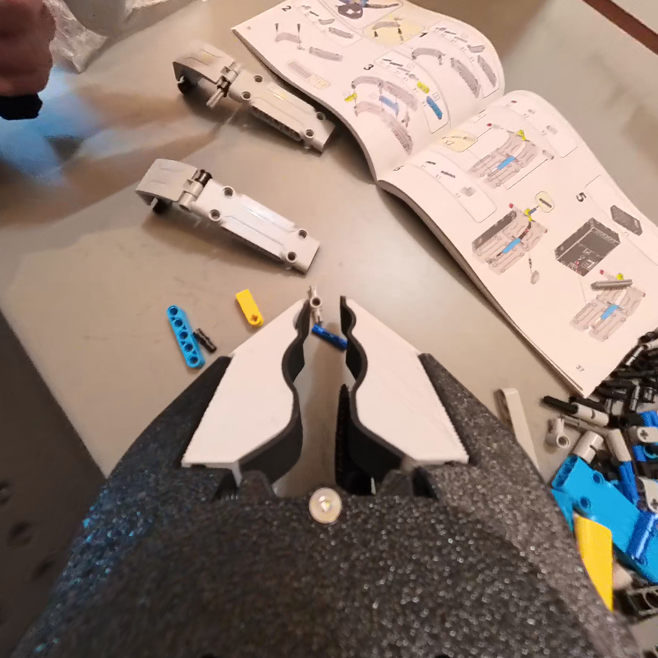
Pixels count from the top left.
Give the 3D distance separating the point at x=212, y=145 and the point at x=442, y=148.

161 mm

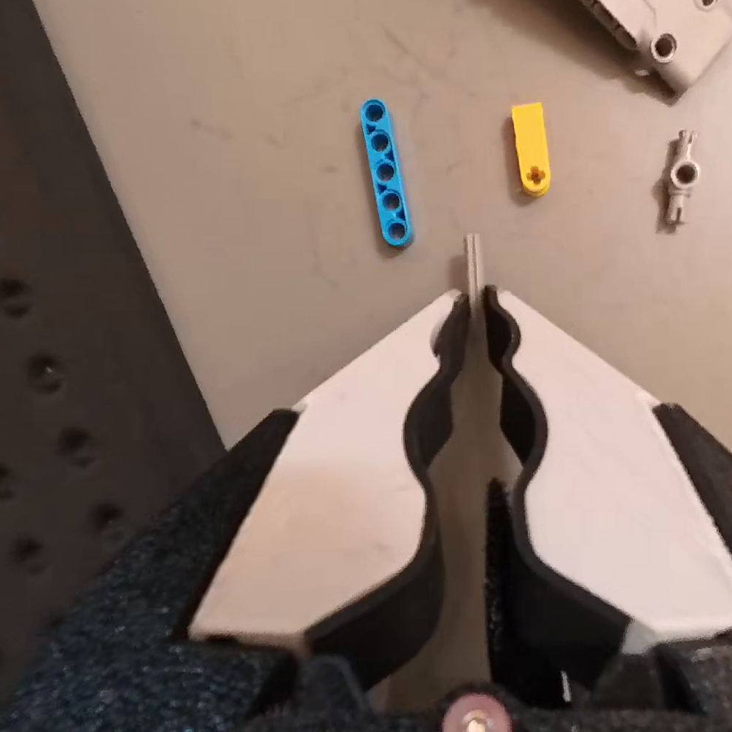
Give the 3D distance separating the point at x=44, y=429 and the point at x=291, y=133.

102 mm

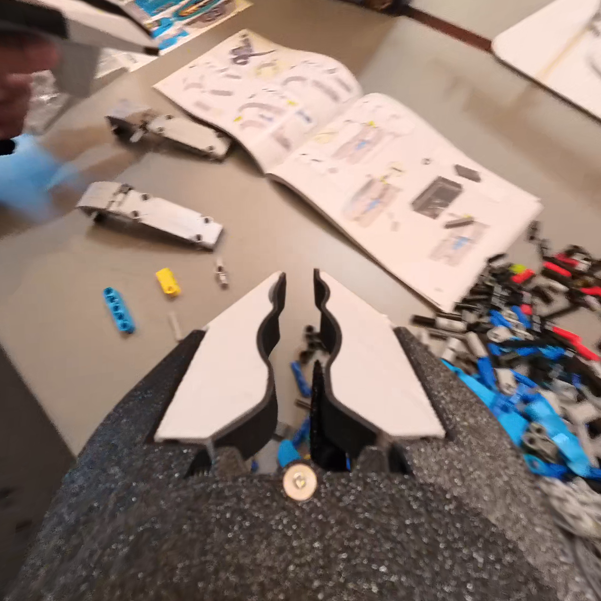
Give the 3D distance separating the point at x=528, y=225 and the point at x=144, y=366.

305 mm

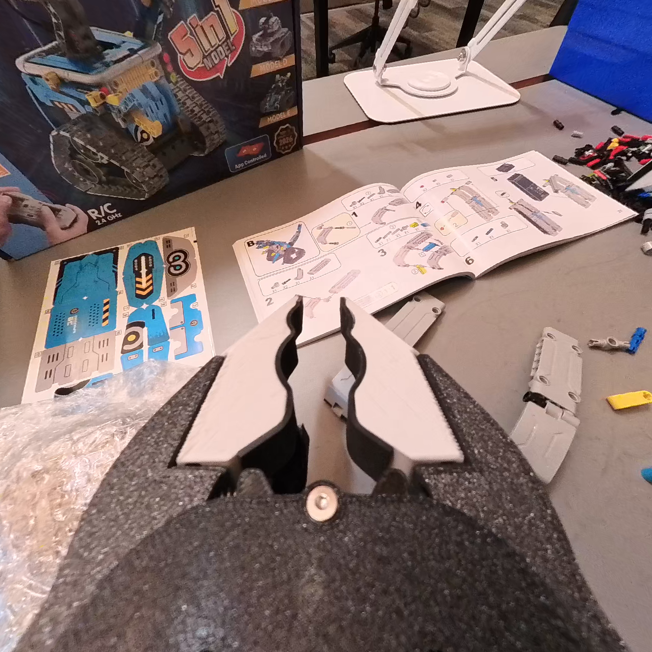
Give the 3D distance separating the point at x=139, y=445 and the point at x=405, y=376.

74 mm

